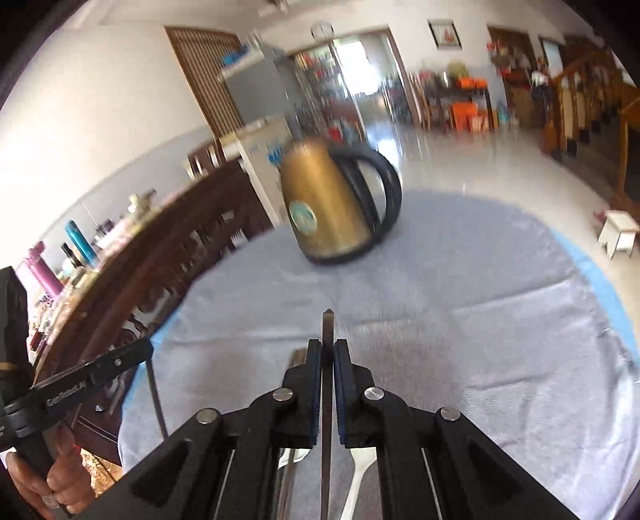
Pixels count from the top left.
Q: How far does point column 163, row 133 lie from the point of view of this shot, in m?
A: 1.389
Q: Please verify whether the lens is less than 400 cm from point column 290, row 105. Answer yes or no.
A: yes
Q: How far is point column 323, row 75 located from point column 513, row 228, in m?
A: 4.388
